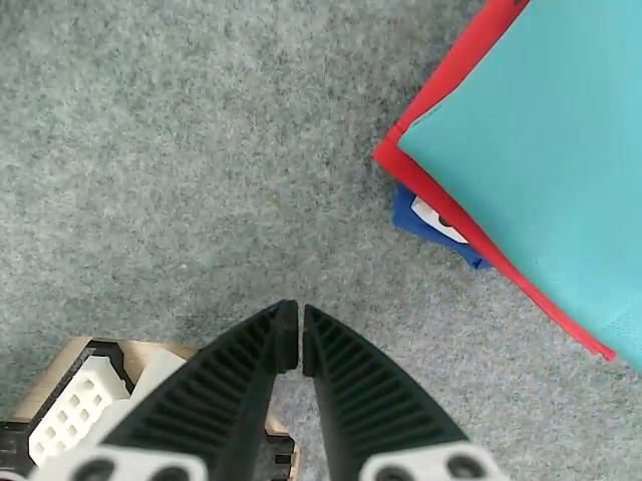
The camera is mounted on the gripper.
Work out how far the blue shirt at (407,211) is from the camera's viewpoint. The depth is 20.9 cm.
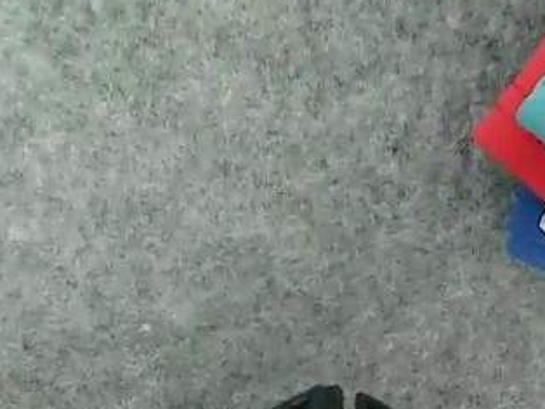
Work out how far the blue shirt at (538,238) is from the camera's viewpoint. The depth is 20.0 cm.
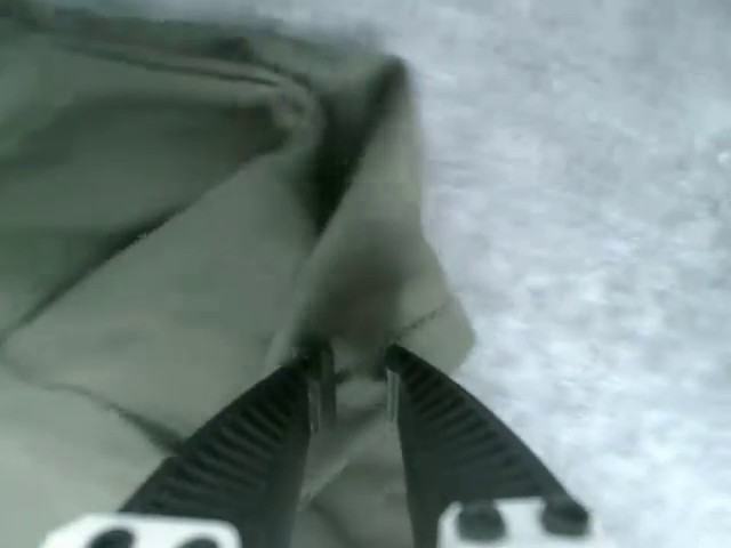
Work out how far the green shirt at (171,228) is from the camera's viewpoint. The depth is 12.0 cm.
